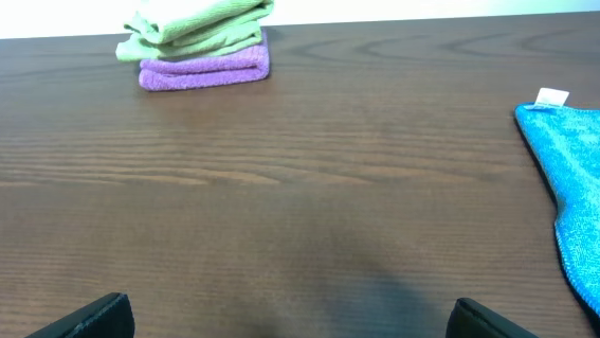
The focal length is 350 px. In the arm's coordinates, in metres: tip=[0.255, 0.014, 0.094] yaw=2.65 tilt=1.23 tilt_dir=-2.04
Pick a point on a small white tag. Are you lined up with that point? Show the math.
Small white tag: pixel (551, 99)
Where the gripper would land if lowered vertically: below the picture
Offset right in the picture: about 0.253 m
Offset up in the picture: about 0.258 m
Picture right, in the arm's axes = (cos(yaw), sin(yaw)) = (cos(2.65), sin(2.65)) = (-0.882, 0.472)
Picture up, in the arm's axes = (-sin(yaw), cos(yaw)) = (-0.472, -0.882)
Move = offset right * picture right + offset up * picture up = 0.253 * (-0.882, 0.472) + 0.258 * (-0.472, -0.882) = (-0.345, -0.108) m
New position = tip + move = (0.255, 0.014) + (-0.345, -0.108) = (-0.090, -0.094) m
Length of the move = sqrt((-0.345)^2 + (-0.108)^2) = 0.362 m
Lined up (within 0.02 m)? 0.362 >= 0.02, so no
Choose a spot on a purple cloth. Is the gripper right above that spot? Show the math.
Purple cloth: pixel (243, 67)
Where the gripper would land if lowered vertically: below the picture
Offset right in the picture: about -0.059 m
Offset up in the picture: about 0.345 m
Picture right, in the arm's axes = (cos(yaw), sin(yaw)) = (cos(2.65), sin(2.65)) = (-0.882, 0.472)
Picture up, in the arm's axes = (-sin(yaw), cos(yaw)) = (-0.472, -0.882)
Move = offset right * picture right + offset up * picture up = -0.059 * (-0.882, 0.472) + 0.345 * (-0.472, -0.882) = (-0.111, -0.332) m
New position = tip + move = (0.255, 0.014) + (-0.111, -0.332) = (0.144, -0.318) m
Length of the move = sqrt((-0.111)^2 + (-0.332)^2) = 0.350 m
Lined up (within 0.02 m)? 0.350 >= 0.02, so no
